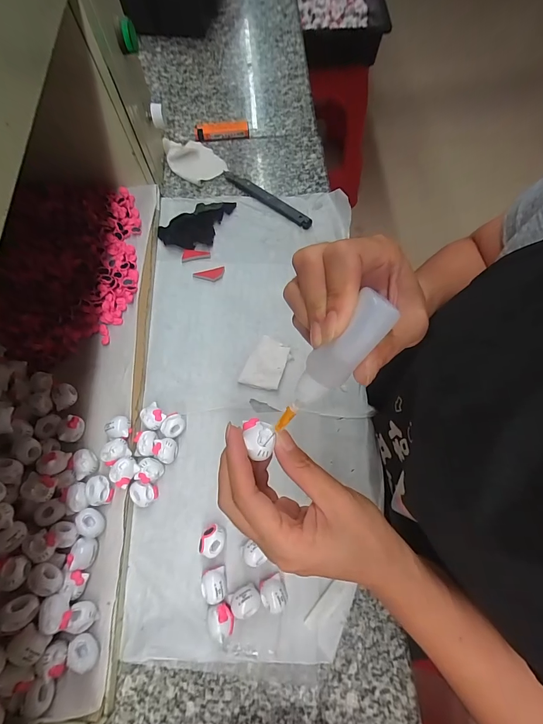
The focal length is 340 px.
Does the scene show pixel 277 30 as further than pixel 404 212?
No

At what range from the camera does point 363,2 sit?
1.053 meters

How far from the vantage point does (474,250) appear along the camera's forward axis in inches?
12.80

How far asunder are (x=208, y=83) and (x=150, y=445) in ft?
1.917

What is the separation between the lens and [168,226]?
438 mm

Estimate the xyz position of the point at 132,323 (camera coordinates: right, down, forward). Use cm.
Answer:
(-15.7, -4.4, 37.6)

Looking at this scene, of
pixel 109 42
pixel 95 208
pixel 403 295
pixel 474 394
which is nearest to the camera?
pixel 403 295

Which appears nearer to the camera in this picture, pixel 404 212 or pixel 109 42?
pixel 109 42

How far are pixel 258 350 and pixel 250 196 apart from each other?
228 mm

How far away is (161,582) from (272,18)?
88.4 cm

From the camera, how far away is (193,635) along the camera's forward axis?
281mm

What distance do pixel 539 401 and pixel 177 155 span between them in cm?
50.3

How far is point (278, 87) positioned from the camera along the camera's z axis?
54.9 cm

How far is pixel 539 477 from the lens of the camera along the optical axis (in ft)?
0.540

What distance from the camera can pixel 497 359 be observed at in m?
0.198

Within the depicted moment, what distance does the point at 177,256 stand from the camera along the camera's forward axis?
0.423 m

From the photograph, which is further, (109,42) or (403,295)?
(109,42)

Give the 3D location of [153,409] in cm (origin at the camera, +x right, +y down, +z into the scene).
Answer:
(-12.1, 4.9, 33.9)

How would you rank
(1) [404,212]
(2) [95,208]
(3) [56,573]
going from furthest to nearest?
(1) [404,212], (2) [95,208], (3) [56,573]

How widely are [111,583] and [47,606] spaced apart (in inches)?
1.90

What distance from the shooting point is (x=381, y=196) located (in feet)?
5.489

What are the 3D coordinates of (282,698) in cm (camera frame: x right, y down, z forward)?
(0.8, 27.6, 27.3)

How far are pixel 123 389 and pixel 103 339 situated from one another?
0.214 feet
